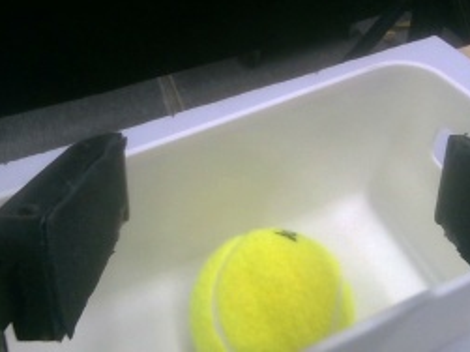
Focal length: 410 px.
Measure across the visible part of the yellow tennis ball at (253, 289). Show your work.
Physical size ≈ 6.1 cm
Endpoints: (193, 292), (348, 286)
Size in pixels = sqrt((348 - 193)^2 + (292 - 286)^2) = 155 px
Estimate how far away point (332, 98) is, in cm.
18.7
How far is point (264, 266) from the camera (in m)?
0.155
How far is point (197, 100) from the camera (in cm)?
136.4
